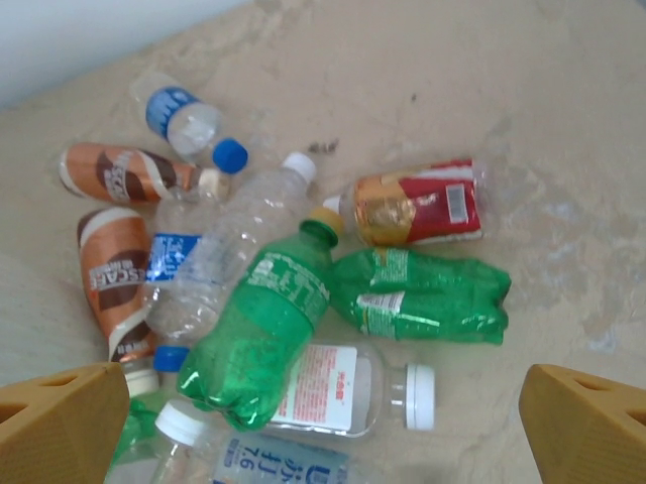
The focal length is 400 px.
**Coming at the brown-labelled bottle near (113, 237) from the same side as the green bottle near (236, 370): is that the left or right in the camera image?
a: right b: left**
a

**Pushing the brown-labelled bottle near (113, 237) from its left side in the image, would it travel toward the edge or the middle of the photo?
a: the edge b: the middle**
b

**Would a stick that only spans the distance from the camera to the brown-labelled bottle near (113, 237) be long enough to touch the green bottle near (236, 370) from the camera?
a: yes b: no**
a

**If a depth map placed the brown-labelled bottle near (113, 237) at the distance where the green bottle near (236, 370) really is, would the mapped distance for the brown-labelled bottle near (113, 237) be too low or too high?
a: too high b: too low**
b

